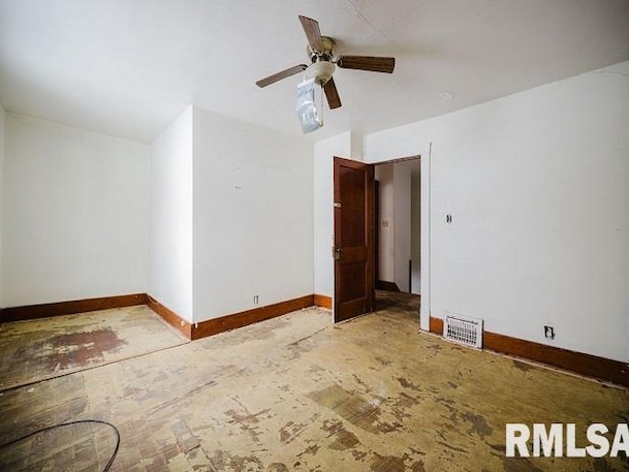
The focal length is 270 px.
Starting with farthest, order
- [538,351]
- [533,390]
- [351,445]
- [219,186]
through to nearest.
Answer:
1. [219,186]
2. [538,351]
3. [533,390]
4. [351,445]

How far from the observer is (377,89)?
2.81 m

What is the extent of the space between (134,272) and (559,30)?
19.8ft

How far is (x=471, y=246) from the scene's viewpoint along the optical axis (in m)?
3.13

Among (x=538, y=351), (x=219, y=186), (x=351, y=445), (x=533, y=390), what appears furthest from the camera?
(x=219, y=186)

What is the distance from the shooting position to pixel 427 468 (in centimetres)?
148

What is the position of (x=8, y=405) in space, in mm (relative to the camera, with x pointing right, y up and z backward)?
(-2256, -1251, -2059)

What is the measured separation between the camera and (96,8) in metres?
1.85

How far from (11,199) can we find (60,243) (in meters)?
0.78

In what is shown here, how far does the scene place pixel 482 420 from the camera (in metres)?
1.85

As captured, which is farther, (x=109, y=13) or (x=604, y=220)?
(x=604, y=220)

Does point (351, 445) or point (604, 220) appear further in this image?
point (604, 220)

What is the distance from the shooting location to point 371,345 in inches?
121

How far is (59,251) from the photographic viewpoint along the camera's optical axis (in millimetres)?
4197

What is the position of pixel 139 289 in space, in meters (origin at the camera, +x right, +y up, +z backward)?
(-3.06, -0.94, -4.86)

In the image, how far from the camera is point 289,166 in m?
4.37

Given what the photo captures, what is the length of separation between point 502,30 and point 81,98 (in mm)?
4256

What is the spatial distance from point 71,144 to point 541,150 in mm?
6209

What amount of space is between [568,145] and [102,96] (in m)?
4.87

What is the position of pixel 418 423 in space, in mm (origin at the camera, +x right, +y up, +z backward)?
(702, -1263, -1826)

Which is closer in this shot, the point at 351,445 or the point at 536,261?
the point at 351,445

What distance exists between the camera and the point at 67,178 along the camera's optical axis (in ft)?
13.9

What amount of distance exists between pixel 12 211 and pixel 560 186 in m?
6.64
